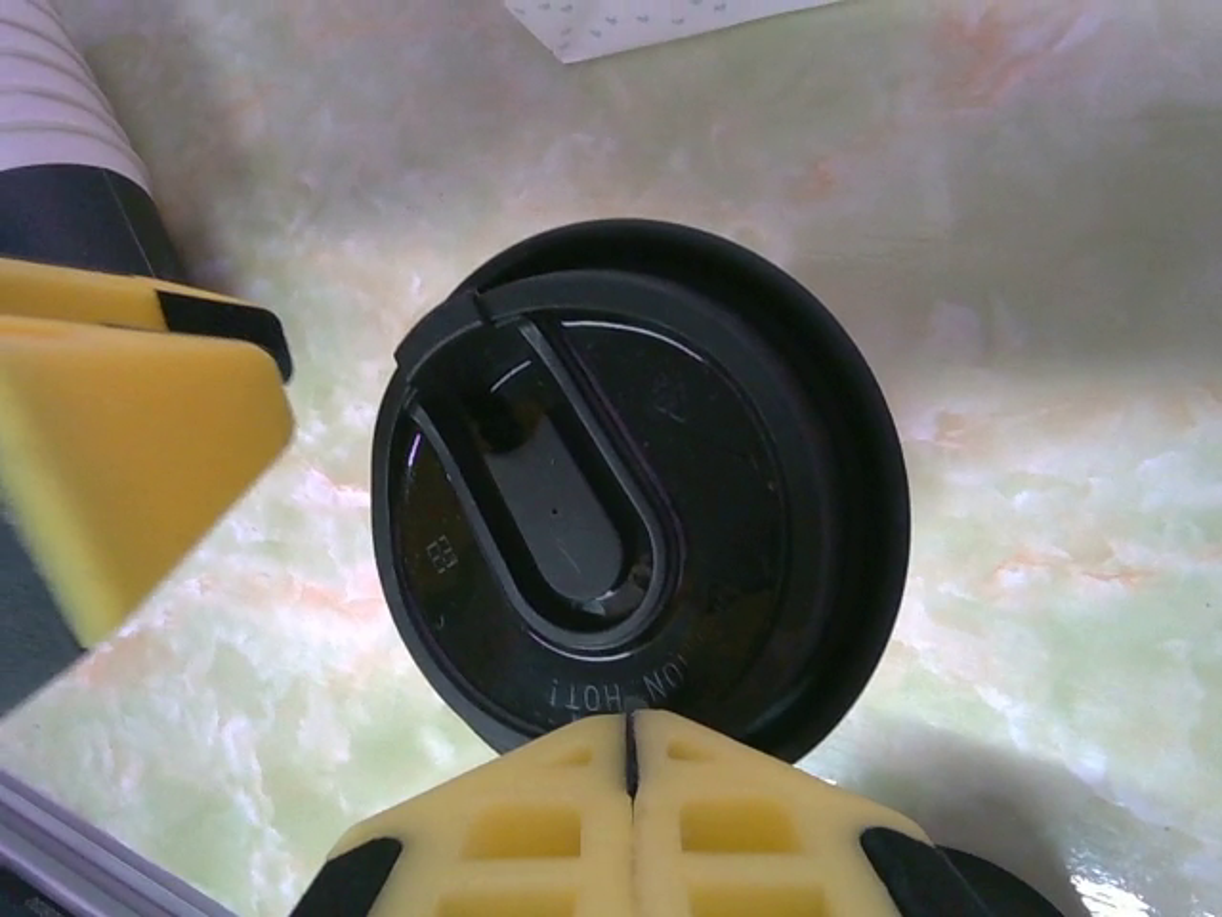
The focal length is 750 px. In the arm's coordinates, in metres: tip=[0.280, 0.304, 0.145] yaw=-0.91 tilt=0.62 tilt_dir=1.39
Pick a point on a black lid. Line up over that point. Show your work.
Black lid: at (642, 488)
Going straight down, the gripper lands at: (674, 715)
Offset right in the image ≈ -0.002 m
Offset up in the image ≈ 0.032 m
Image right, in the arm's axes = (cos(yaw), sin(yaw)) = (cos(-0.91), sin(-0.91)) = (0.614, -0.790)
Image up, in the arm's axes = (-sin(yaw), cos(yaw)) = (0.790, 0.614)
Move = offset right × image right + offset up × image up = -0.002 × (0.614, -0.790) + 0.032 × (0.790, 0.614) = (0.024, 0.021) m
New position = tip + move = (0.280, 0.304) + (0.024, 0.021) = (0.304, 0.325) m
Distance to move = √(0.024² + 0.021²) = 0.032 m
Already lined up (within 0.02 m)? 0.032 ≥ 0.02, so no
